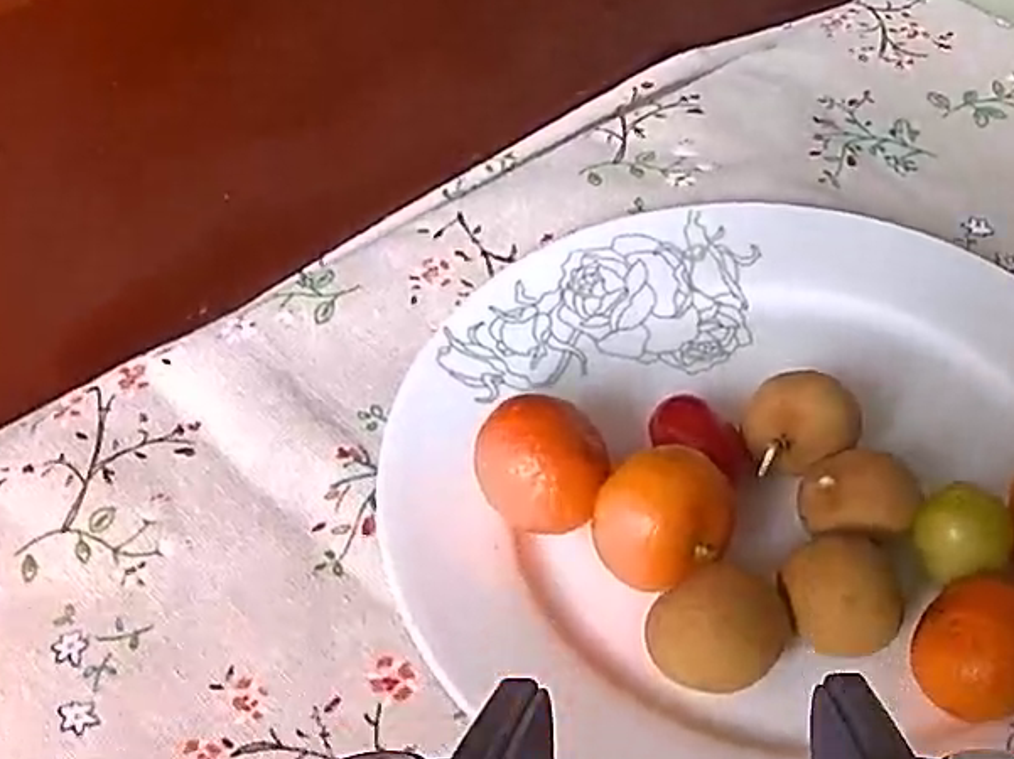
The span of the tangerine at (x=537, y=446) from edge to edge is 3.0 centimeters.
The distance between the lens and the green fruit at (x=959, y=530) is 27.3 centimeters.
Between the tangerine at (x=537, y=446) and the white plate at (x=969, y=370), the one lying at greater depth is the white plate.
